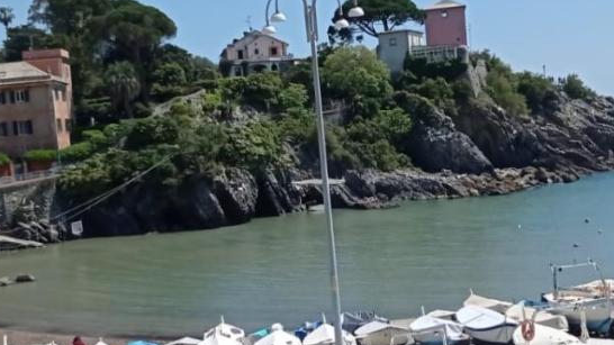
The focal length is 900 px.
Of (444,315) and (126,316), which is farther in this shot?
(126,316)

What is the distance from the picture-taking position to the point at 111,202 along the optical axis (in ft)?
211

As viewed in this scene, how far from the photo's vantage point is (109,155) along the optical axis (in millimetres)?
66199

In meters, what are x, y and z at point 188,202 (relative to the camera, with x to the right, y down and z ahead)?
(-8.65, 2.21, 65.39)

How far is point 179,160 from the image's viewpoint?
217 feet

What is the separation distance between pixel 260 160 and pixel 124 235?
1238 cm

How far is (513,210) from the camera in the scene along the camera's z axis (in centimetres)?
6506

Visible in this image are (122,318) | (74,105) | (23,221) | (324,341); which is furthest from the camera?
(74,105)

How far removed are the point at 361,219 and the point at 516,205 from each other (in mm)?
12606

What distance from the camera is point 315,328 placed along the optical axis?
24.5 metres

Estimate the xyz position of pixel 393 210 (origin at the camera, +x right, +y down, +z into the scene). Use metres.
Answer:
(6.64, 2.96, 69.44)

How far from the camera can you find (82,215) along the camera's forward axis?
63.3m

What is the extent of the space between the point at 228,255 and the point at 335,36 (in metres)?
36.5

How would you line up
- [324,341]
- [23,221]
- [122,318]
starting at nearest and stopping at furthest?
[324,341] → [122,318] → [23,221]

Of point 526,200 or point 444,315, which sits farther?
point 526,200

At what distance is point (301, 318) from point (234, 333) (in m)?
8.11

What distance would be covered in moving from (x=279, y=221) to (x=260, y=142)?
26.2 feet

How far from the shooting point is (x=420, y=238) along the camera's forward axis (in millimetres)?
53352

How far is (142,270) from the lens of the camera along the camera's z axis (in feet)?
157

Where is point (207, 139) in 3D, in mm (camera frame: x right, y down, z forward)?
(-7505, -2454, 67562)

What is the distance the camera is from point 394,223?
6179cm

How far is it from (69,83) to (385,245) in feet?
118

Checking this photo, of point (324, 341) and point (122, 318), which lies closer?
point (324, 341)
